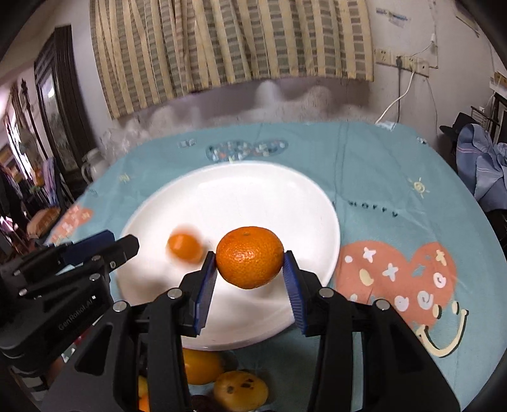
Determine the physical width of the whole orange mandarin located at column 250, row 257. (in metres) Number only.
0.040
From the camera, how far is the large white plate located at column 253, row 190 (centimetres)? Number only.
27.0
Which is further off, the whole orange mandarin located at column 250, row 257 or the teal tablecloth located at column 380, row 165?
teal tablecloth
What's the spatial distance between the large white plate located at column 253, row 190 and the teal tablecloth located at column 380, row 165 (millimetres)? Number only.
222
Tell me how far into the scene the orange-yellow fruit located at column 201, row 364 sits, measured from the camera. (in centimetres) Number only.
10.2
